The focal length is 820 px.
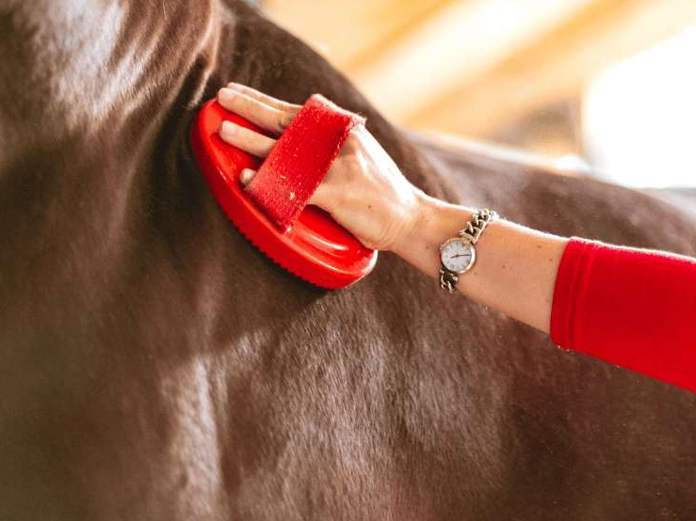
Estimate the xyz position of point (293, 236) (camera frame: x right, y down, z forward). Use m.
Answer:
(-0.04, -0.02, 0.59)

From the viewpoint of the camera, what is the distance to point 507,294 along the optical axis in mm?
639

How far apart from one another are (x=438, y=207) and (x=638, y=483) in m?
0.38

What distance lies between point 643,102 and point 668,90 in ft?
0.53

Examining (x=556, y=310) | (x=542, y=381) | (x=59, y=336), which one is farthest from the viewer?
(x=542, y=381)

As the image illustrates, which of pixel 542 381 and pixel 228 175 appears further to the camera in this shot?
pixel 542 381

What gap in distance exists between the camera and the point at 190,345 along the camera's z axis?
570 mm

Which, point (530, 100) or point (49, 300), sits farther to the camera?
point (530, 100)

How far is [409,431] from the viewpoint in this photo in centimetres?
69

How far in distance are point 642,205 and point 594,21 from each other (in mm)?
3648

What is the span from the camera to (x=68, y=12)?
541 mm

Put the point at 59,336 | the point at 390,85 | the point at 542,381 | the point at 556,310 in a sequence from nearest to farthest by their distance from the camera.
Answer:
the point at 59,336, the point at 556,310, the point at 542,381, the point at 390,85

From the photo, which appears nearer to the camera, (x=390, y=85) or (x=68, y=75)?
(x=68, y=75)

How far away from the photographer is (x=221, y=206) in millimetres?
600

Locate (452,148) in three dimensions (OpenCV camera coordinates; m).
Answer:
(0.13, -0.14, 1.03)

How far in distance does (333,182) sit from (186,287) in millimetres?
128

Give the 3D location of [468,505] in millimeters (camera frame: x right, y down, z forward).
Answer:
(106, 215, 727)

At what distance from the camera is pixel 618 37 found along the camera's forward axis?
4.45 metres

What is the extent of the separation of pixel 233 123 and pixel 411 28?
11.9ft

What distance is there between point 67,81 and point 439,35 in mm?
3793

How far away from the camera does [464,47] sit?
4.35 m

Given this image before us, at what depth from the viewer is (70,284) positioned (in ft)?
1.77

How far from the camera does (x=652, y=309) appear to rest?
0.61 m
